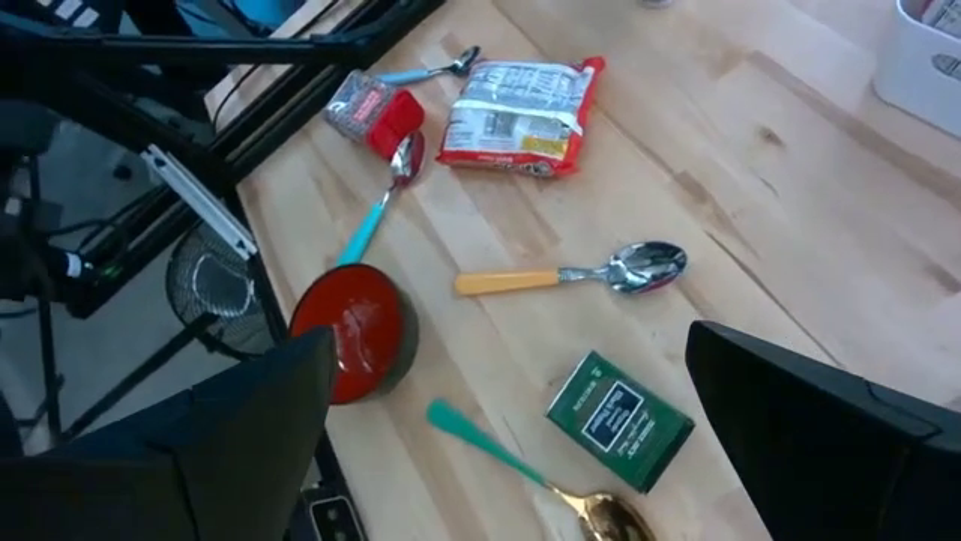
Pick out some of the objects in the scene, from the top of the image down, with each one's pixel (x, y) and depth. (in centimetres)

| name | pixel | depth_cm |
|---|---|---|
| blue handled spoon | [461, 65] | 50.6 |
| white plastic basket | [918, 72] | 30.4 |
| red lid spice container | [364, 108] | 48.4 |
| red noodle packet | [527, 117] | 41.7 |
| teal handled spoon | [406, 163] | 48.5 |
| yellow handled spoon | [637, 268] | 36.1 |
| black mesh fan | [204, 274] | 111.0 |
| red bowl | [374, 325] | 41.8 |
| green tea box | [617, 420] | 32.3 |

